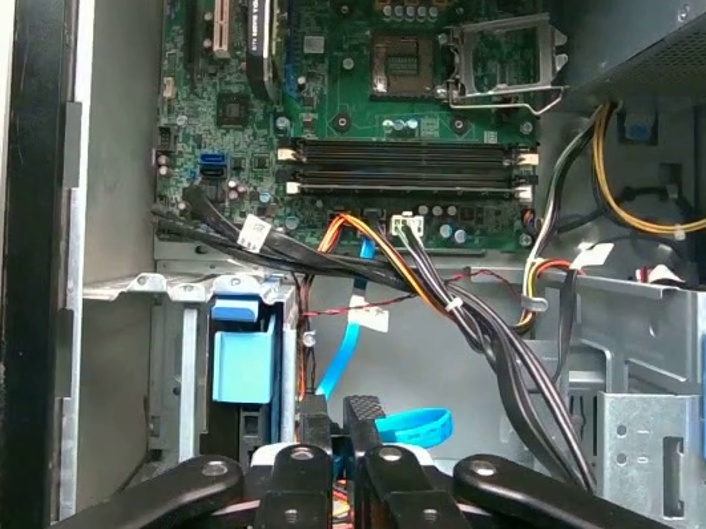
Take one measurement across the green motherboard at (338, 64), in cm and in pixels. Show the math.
Actual size ≈ 23.9 cm
Endpoints: (163, 56), (539, 74)
Apparent size = sqrt((539 - 163)^2 + (74 - 56)^2) = 376 px
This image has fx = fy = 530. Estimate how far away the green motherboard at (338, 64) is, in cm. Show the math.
Distance = focal length * actual size / apparent size = 530 * 23.9 / 376 = 33.7 cm
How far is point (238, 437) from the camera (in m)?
0.203
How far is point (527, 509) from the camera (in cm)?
9.7
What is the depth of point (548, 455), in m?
0.225
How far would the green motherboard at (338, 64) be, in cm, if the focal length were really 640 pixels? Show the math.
Distance = focal length * actual size / apparent size = 640 * 23.9 / 376 = 40.7 cm
